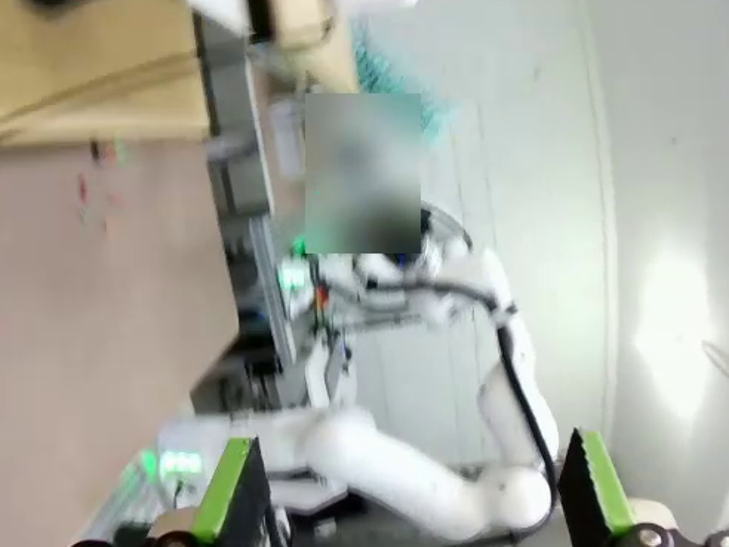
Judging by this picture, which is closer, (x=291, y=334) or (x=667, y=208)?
(x=291, y=334)

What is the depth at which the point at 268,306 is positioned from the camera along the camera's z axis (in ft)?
6.655

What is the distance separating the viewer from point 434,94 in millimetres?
3361

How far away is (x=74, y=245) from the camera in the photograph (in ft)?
1.809

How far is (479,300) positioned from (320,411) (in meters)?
0.351

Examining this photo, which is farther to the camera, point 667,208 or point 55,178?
point 667,208

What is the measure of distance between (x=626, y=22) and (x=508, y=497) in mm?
2787

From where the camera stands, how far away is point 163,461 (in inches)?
34.96

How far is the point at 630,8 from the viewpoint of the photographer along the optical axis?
2.470 m

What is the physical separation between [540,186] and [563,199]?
0.191 meters

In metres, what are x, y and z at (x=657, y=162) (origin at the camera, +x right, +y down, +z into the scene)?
(1.617, -0.625, 2.636)

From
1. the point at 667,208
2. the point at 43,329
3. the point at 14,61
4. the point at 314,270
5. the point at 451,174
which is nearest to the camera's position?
the point at 14,61

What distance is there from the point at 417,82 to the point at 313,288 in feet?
6.154

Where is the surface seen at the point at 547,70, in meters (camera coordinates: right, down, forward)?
(1.207, -1.341, 3.243)

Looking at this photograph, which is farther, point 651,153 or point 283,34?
point 651,153

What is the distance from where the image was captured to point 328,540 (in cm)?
344.5

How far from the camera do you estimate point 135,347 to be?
65.6 centimetres

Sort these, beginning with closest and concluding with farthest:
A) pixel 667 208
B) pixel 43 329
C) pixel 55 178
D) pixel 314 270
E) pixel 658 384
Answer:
1. pixel 43 329
2. pixel 55 178
3. pixel 314 270
4. pixel 667 208
5. pixel 658 384

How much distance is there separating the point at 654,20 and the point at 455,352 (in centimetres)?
258.6

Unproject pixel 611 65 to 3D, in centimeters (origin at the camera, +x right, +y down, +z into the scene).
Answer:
(152.8, -129.1, 292.9)

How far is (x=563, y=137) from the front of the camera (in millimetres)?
3353

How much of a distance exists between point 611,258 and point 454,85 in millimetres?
1613

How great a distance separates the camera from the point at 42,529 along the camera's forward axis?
404mm
